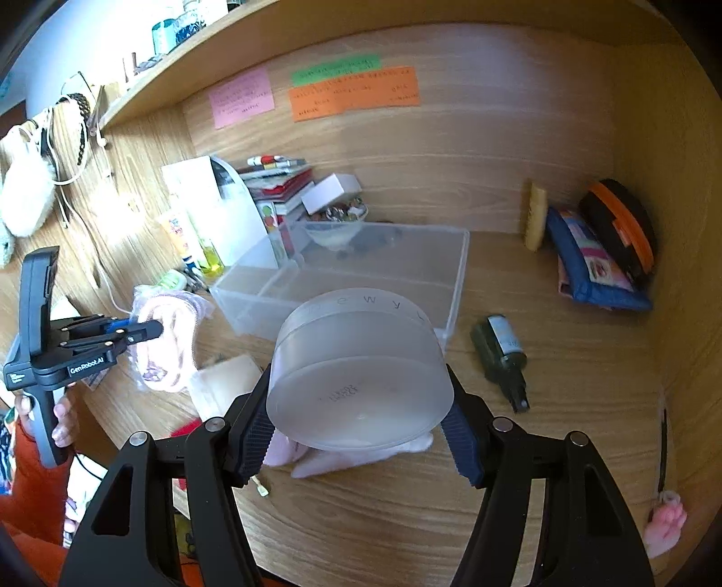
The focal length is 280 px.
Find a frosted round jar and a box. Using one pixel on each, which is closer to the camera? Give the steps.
Frosted round jar: at (357, 370), depth ≈ 7.4 cm
Box: at (362, 276), depth ≈ 38.1 cm
Depths: 7.4 < 38.1
Answer: frosted round jar
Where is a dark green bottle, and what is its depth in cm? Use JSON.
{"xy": [500, 356], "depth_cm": 20.4}
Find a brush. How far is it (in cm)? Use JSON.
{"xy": [538, 217], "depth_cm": 31.9}
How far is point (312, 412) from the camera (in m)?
0.085
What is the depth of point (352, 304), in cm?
8.8
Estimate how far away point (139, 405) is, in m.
0.260
